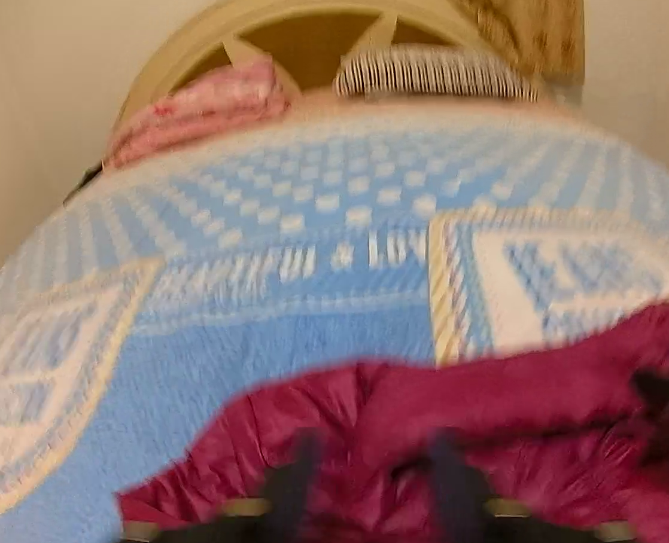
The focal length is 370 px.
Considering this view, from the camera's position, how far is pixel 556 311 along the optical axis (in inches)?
9.01

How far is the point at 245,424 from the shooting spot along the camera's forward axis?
0.166 metres

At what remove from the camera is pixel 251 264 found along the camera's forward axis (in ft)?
1.123

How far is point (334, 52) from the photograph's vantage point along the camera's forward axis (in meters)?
1.196

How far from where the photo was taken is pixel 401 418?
0.146 m

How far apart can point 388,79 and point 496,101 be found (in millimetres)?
330

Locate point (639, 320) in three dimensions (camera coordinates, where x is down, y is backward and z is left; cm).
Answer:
(2.1, -17.5, -19.3)

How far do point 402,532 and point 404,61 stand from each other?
117.2 cm

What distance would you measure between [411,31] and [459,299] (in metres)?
1.282

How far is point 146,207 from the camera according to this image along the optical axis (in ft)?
1.824

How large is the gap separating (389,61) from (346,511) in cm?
116.4

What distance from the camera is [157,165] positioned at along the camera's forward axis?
0.786m

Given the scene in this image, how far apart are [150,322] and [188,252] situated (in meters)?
0.115

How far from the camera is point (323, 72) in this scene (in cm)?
124.2

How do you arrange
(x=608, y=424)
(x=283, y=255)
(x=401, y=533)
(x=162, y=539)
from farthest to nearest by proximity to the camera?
(x=283, y=255) → (x=608, y=424) → (x=401, y=533) → (x=162, y=539)

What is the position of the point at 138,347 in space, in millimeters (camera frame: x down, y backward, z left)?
(56, -272, 164)

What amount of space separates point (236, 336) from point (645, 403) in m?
0.267

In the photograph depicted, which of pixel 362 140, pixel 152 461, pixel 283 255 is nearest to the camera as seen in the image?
pixel 152 461

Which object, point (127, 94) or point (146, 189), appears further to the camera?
point (127, 94)

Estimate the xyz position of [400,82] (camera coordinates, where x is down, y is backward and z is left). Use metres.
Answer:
(-0.572, -0.991, -0.178)

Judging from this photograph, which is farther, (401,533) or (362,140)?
(362,140)

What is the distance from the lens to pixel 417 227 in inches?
13.77

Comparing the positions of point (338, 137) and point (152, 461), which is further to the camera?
point (338, 137)
